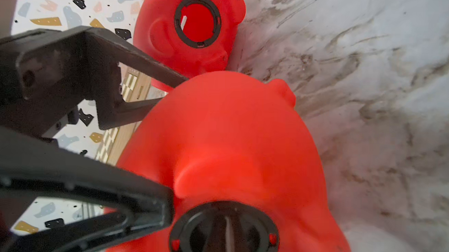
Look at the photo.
**Question:** How far is the fingertip position from the red piggy bank near (190, 15)? Reply in plain English.
**Answer:** The gap from the gripper tips to the red piggy bank near (190, 15) is around 172 mm.

